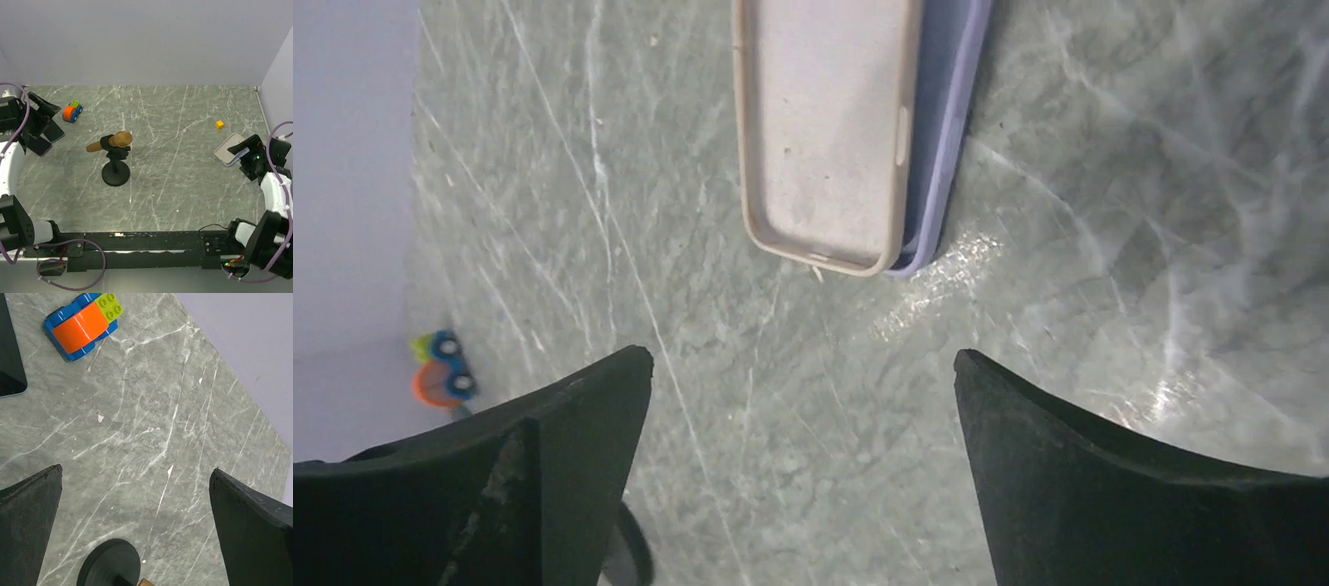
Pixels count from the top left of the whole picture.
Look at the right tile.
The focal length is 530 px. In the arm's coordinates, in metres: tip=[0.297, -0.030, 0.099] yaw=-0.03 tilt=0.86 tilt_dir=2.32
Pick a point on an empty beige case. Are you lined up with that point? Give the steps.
Empty beige case: pixel (825, 123)
Where the gripper would land if lowered vertically: (940, 288)
Offset right in the picture ≈ -0.056 m
Offset up in the picture ≈ 0.063 m
Picture right, in the arm's axes = (cos(yaw), sin(yaw)) = (cos(-0.03), sin(-0.03)) = (1.000, -0.030)
Picture up, in the arm's axes = (-sin(yaw), cos(yaw)) = (0.030, 1.000)
Move = offset right × picture right + offset up × picture up = -0.056 × (1.000, -0.030) + 0.063 × (0.030, 1.000) = (-0.054, 0.065) m
Goal = tip + move = (0.297, -0.030) + (-0.054, 0.065) = (0.243, 0.035) m
Distance to move = √((-0.054)² + 0.065²) = 0.085 m
Lined up (within 0.02 m)? 0.085 ≥ 0.02, so no
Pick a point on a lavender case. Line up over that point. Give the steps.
Lavender case: pixel (949, 134)
Where the gripper would land if lowered vertically: (940, 288)
Offset right in the picture ≈ 0.003 m
Offset up in the picture ≈ 0.059 m
Picture right, in the arm's axes = (cos(yaw), sin(yaw)) = (cos(-0.03), sin(-0.03)) = (1.000, -0.030)
Picture up, in the arm's axes = (-sin(yaw), cos(yaw)) = (0.030, 1.000)
Move = offset right × picture right + offset up × picture up = 0.003 × (1.000, -0.030) + 0.059 × (0.030, 1.000) = (0.005, 0.059) m
Goal = tip + move = (0.297, -0.030) + (0.005, 0.059) = (0.302, 0.029) m
Distance to move = √(0.005² + 0.059²) = 0.059 m
Lined up to begin with (within 0.02 m)? 0.059 ≥ 0.02, so no
